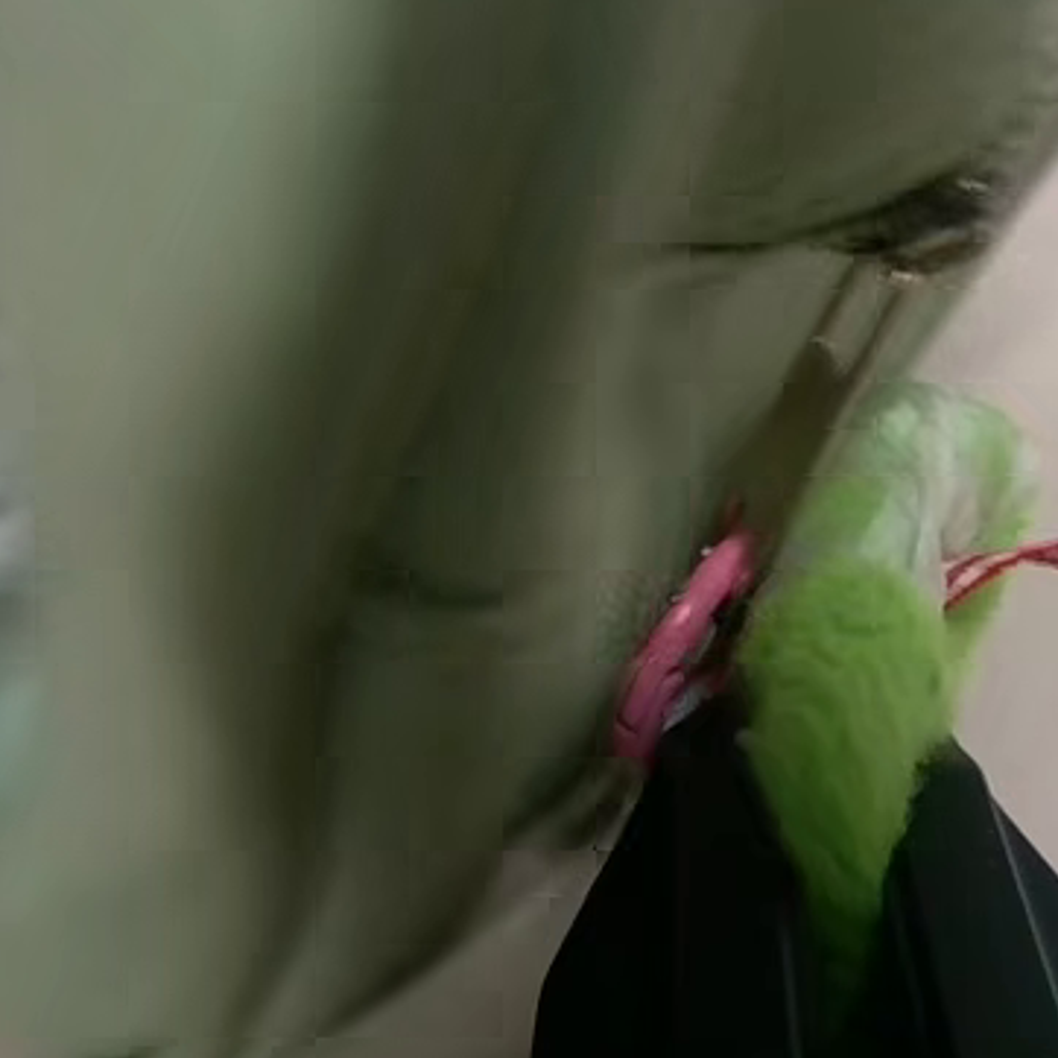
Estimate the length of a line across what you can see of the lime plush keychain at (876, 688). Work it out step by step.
Actual size ≈ 1.5 cm
Endpoints: (745, 616), (950, 729)
Apparent size = √((950 - 745)² + (729 - 616)²) = 234 px
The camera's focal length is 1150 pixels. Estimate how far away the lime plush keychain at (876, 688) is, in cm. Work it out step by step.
Depth = focal length · actual size / apparent size = 1150 · 1.5 / 234 = 7.4 cm
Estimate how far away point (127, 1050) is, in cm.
8.4
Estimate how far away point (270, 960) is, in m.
0.08
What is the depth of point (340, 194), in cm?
6.6
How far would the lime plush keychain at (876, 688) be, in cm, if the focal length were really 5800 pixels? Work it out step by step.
Depth = focal length · actual size / apparent size = 5800 · 1.5 / 234 = 37.2 cm
